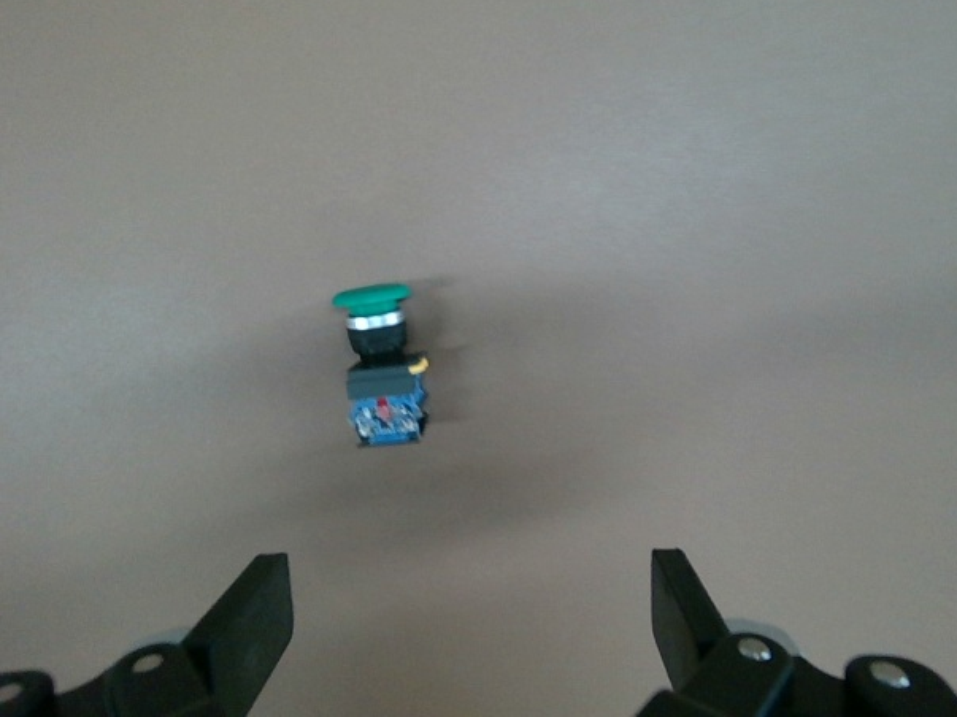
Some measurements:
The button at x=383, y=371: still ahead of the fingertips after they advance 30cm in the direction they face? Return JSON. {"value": false}
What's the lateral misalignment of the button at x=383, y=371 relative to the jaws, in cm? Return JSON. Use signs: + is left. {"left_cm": 5.3}
